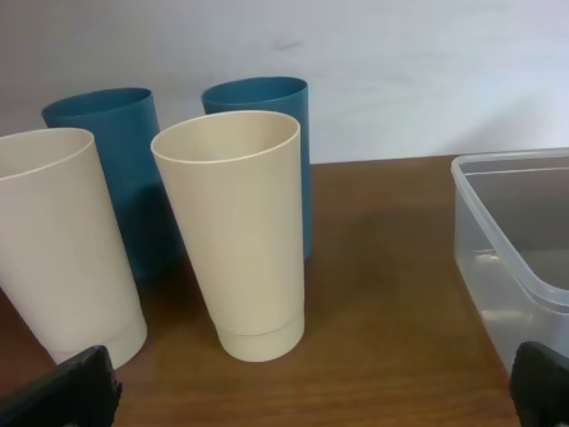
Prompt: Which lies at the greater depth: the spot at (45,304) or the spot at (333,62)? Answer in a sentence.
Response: Of the spot at (45,304) and the spot at (333,62), the camera is farther from the spot at (333,62).

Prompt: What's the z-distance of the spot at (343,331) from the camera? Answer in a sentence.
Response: The photo places the spot at (343,331) at a depth of 0.327 metres.

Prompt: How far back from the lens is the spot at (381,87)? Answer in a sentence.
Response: Measured from the camera, the spot at (381,87) is 0.565 metres away.

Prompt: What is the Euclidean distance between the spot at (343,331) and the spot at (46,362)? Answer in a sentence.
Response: The distance of the spot at (343,331) from the spot at (46,362) is about 0.236 metres.

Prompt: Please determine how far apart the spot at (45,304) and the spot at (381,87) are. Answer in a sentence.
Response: The actual distance between the spot at (45,304) and the spot at (381,87) is close to 0.468 metres.

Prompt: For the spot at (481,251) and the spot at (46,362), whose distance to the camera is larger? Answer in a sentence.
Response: As for the spot at (481,251) and the spot at (46,362), the farther away is the spot at (46,362).

